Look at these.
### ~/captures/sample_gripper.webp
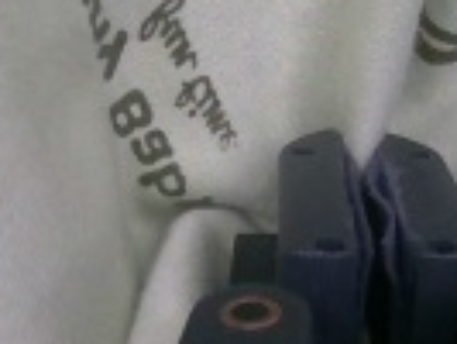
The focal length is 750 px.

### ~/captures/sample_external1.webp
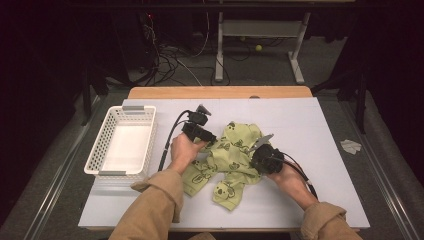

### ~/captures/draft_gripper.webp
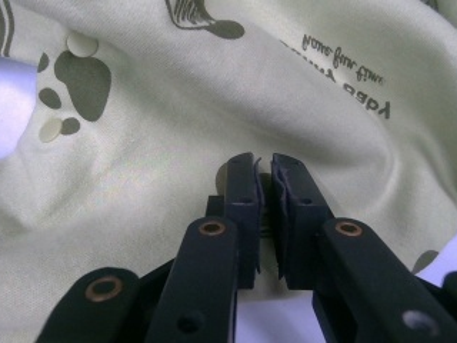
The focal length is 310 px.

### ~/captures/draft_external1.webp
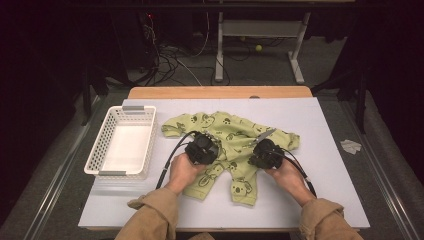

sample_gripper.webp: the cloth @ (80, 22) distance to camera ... 0.098 meters
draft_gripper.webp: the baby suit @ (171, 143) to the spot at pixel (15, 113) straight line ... 0.052 meters
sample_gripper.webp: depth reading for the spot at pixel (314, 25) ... 0.101 meters
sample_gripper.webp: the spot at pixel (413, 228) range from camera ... 0.081 meters
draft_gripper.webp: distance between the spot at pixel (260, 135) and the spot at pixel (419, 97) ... 0.066 meters
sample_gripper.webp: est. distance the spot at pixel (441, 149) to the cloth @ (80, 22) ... 0.057 meters
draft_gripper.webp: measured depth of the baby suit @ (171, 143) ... 0.112 meters
